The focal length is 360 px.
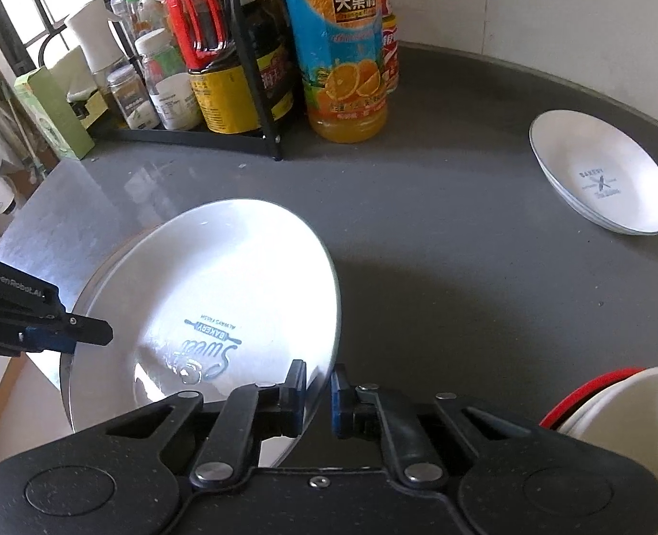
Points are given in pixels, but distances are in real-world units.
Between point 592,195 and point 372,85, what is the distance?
0.23 meters

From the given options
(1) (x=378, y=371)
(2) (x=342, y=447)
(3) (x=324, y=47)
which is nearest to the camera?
(2) (x=342, y=447)

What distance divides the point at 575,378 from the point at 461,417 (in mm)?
189

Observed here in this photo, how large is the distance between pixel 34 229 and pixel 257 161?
0.34 meters

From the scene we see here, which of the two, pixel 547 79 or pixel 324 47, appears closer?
pixel 324 47

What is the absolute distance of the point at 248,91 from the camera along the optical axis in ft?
0.98

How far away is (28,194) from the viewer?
100.9 centimetres

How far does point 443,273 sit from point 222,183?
0.23 m

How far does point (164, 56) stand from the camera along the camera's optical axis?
0.32 m

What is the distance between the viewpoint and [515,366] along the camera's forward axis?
0.683ft

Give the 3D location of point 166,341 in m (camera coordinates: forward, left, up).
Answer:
(0.192, 0.096, -0.043)

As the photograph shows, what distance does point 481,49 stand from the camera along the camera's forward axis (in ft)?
1.13

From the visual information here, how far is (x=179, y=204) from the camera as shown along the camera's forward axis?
1.086 ft

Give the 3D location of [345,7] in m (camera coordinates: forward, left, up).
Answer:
(0.222, -0.014, 0.202)

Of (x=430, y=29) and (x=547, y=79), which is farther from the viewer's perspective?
(x=430, y=29)

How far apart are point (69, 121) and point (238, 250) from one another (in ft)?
1.41

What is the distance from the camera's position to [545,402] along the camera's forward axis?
19.2 cm

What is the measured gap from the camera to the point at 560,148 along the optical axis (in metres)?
0.30

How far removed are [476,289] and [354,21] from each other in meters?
0.23

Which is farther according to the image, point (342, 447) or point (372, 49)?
point (372, 49)

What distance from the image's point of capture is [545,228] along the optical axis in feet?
0.86

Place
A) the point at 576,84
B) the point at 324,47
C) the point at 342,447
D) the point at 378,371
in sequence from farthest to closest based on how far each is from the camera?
1. the point at 576,84
2. the point at 324,47
3. the point at 378,371
4. the point at 342,447

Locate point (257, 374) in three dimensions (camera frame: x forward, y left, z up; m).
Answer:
(0.167, 0.035, -0.053)
